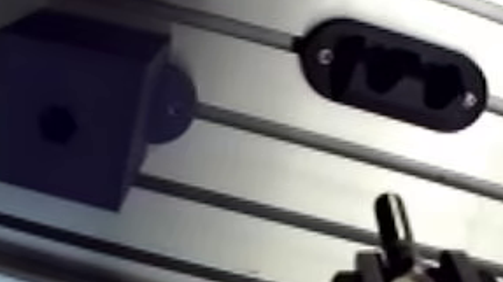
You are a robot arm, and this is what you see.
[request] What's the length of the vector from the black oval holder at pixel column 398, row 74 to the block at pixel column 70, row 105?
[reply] 17 cm.
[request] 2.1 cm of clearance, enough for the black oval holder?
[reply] No.
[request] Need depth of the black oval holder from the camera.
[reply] 34 cm.
